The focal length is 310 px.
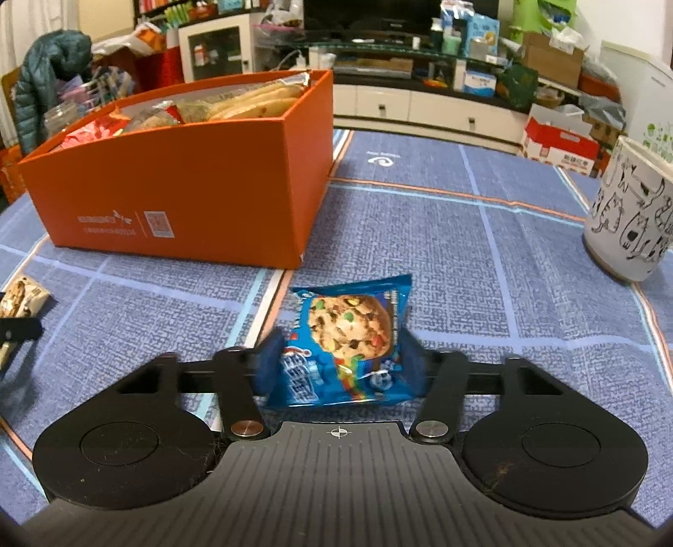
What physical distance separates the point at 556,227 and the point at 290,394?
0.896 feet

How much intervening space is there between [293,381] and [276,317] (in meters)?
0.066

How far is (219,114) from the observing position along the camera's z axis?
157 mm

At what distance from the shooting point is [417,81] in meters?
1.173

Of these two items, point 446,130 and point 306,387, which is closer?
point 306,387

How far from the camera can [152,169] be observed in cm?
15.3

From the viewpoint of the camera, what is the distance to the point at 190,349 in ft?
0.511

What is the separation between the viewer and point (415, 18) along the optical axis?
3.731 feet

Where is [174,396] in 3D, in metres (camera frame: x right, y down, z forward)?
(-0.042, 0.032, 0.064)

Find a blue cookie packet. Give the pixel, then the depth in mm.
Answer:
[349,340], 122 mm

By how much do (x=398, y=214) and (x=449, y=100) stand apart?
1166 mm

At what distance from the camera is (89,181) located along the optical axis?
16.2 centimetres

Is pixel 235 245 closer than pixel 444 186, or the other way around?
pixel 235 245

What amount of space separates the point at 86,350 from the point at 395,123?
4.484ft

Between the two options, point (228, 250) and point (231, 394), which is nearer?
point (231, 394)

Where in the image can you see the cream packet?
(21, 297)

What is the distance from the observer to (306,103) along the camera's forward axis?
0.170m

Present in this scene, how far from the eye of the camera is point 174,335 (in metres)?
0.162

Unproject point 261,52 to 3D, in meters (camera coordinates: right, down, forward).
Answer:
(-0.415, -1.068, 1.279)
